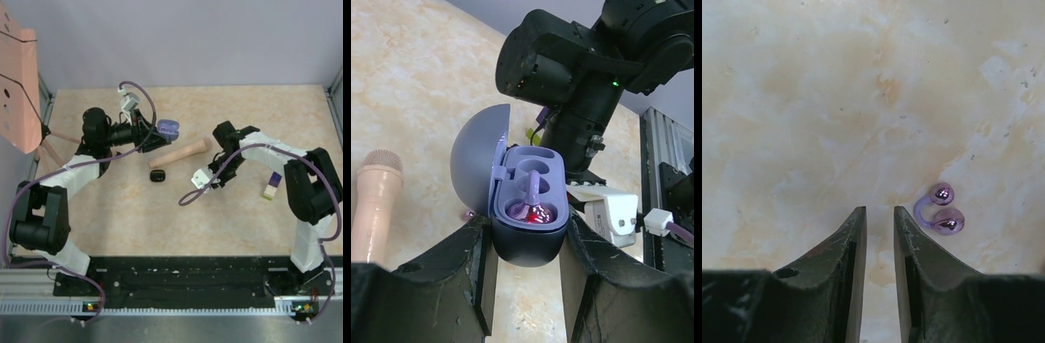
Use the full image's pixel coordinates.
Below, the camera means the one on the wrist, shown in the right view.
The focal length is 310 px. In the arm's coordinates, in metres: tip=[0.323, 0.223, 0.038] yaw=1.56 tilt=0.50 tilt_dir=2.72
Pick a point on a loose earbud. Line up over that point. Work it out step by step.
Loose earbud: at (952, 222)
Going straight down, the gripper lands at: (871, 194)
Offset right in the image: about 0.048 m
Offset up in the image: about -0.022 m
Image right, in the arm's axes = (cos(yaw), sin(yaw)) = (cos(1.56), sin(1.56)) = (0.011, 1.000)
Image up, in the arm's axes = (-sin(yaw), cos(yaw)) = (-1.000, 0.011)
Move = offset right * image right + offset up * image up = 0.048 * (0.011, 1.000) + (-0.022) * (-1.000, 0.011) = (0.023, 0.048) m
Target = tip + move = (0.323, 0.223) + (0.023, 0.048) = (0.346, 0.271) m
Distance to move = sqrt(0.023^2 + 0.048^2) = 0.053 m
Lined up to begin with (within 0.02 m)? 0.053 >= 0.02, so no
